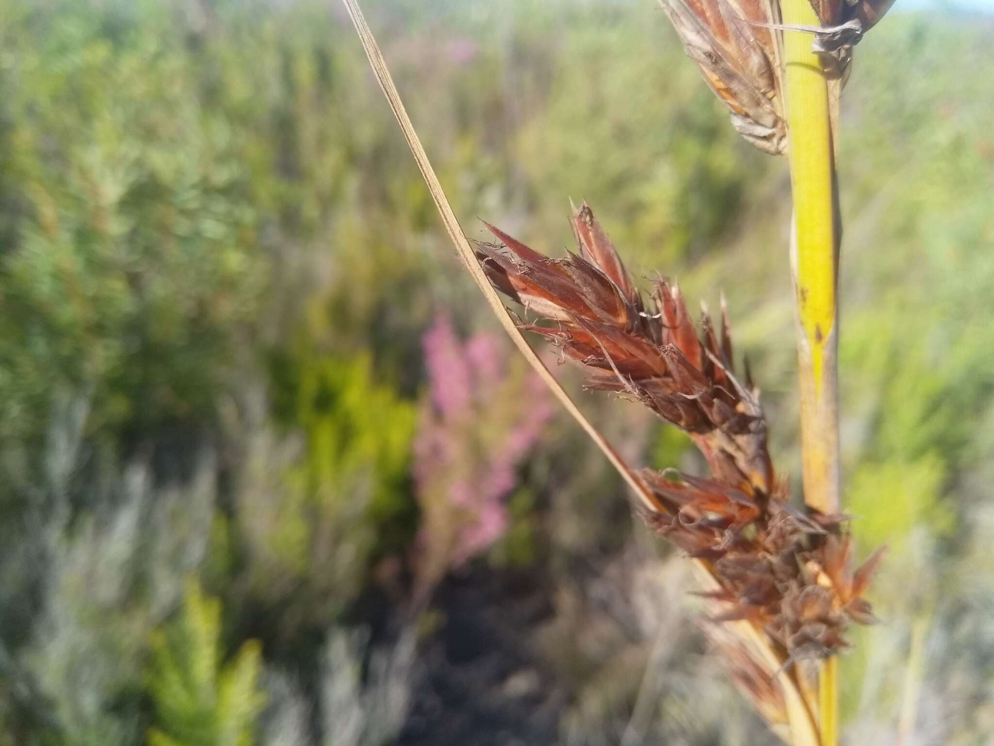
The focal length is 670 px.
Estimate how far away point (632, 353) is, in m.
0.20
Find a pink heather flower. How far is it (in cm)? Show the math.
Position in the image: (472, 443)
Opposite edges: (437, 580), (486, 333)
Apparent span = √((486 − 437)² + (580 − 333)²) = 252 px
Physical span ≈ 30.0 cm
Depth = focal length × physical span / apparent span = 670 × 30.0 / 252 = 79.8 cm
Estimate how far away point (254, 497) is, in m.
0.72
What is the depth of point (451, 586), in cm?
89.0
